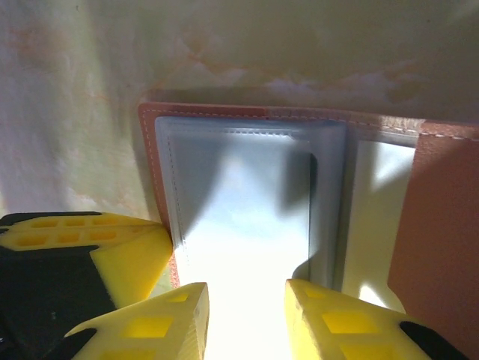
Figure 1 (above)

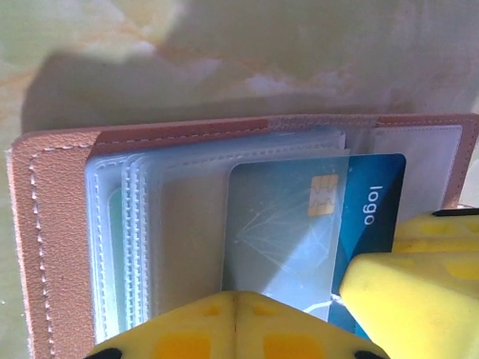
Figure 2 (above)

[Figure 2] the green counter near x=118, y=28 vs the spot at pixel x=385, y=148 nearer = green counter near x=118, y=28
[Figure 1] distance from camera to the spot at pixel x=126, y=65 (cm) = 12.4
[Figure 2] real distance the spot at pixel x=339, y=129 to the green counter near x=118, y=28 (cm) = 6.5
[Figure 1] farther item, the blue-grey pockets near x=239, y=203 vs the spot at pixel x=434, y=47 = blue-grey pockets near x=239, y=203
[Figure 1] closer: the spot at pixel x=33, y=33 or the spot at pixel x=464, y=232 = spot at pixel x=464, y=232
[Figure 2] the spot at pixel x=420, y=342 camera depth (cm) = 9.0
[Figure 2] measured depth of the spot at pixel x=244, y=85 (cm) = 9.2
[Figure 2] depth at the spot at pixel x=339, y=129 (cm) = 10.7
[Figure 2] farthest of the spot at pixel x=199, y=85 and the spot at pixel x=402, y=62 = spot at pixel x=402, y=62
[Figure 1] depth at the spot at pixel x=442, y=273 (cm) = 7.6
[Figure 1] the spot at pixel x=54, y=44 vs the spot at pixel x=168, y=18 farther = spot at pixel x=54, y=44
